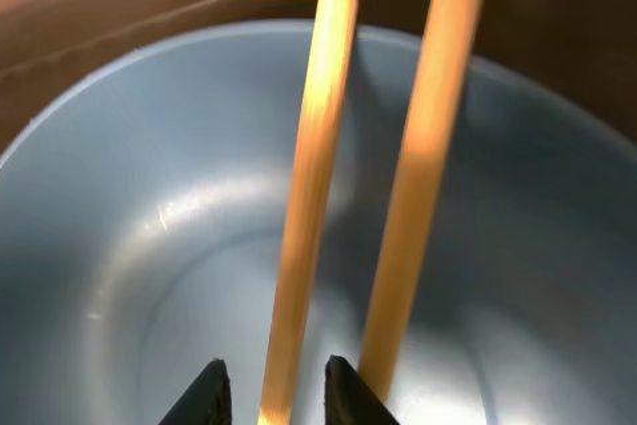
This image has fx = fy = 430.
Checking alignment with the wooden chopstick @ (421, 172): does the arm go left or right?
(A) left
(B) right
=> (B)
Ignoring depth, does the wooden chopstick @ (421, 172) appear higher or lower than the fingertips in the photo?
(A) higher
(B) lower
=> (A)
